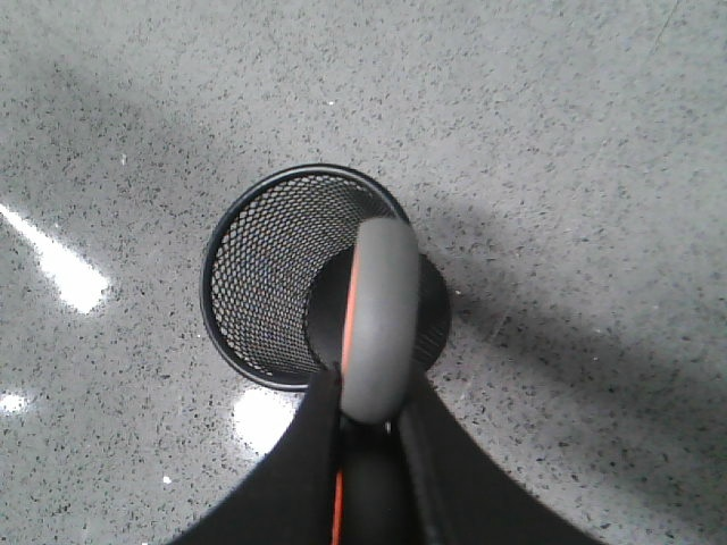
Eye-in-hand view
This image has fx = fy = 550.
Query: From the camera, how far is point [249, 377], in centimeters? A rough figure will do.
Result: 21 centimeters
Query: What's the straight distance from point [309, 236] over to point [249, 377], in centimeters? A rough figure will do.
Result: 9 centimeters
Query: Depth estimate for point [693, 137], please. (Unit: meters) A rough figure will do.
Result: 0.27 meters
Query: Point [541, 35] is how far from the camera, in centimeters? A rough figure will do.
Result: 31 centimeters
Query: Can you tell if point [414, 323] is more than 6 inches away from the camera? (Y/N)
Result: N
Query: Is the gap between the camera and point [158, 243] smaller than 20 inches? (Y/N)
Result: Y
